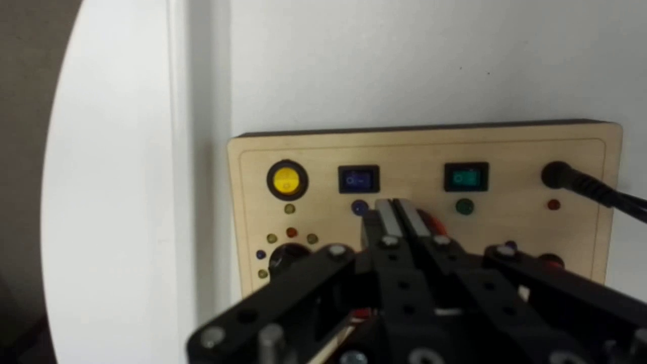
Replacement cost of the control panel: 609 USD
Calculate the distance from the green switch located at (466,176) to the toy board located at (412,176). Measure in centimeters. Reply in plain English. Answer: Straight-line distance, the green switch located at (466,176) to the toy board located at (412,176): 2.6 cm.
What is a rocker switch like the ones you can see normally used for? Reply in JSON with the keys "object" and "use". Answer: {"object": "rocker switch", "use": "turning an electrical circuit on or off"}
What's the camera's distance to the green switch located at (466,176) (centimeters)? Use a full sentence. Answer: The green switch located at (466,176) is at a depth of 18.3 cm.
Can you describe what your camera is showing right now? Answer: I'm looking down at a light wooden panel fitted with buttons, switches and small coloured lights, lying on a white surface. A black cable runs in from the right, and my dark gripper covers part of the panel's lower half.
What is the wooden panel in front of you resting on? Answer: The wooden panel is resting on a white surface.
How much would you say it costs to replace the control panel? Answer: 609 USD
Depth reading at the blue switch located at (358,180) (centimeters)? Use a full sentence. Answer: Along the camera's viewing axis, the blue switch located at (358,180) is 19.0 cm out.
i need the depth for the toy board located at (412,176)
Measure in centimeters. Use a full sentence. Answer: The camera's distance to the toy board located at (412,176) comes out to 18.7 cm.
